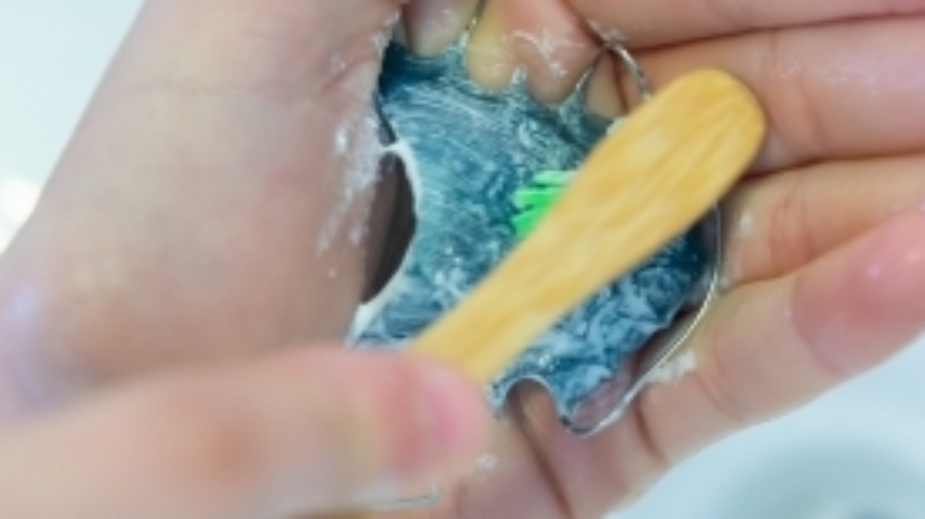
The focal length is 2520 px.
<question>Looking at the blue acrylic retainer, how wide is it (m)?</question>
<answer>0.051</answer>
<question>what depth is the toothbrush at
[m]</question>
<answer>0.280</answer>
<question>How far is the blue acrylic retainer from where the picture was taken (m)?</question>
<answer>0.337</answer>
